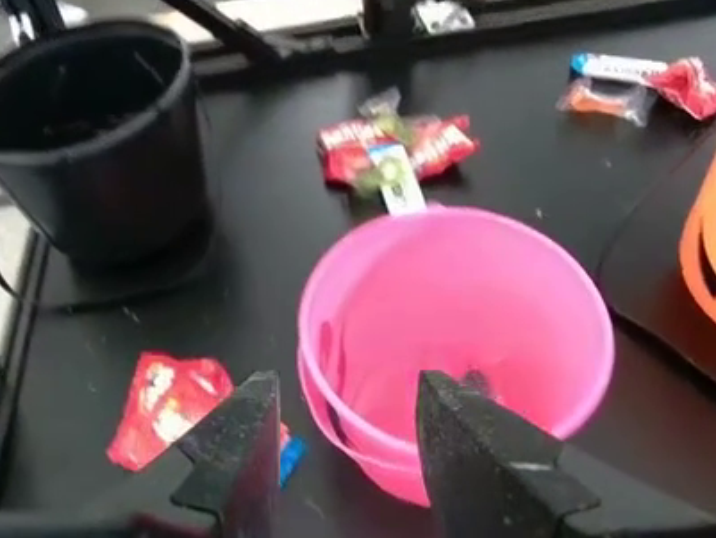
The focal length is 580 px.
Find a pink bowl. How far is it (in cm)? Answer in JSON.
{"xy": [447, 294], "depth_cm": 35.5}
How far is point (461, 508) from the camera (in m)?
0.084
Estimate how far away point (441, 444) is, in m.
0.091
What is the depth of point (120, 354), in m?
0.430
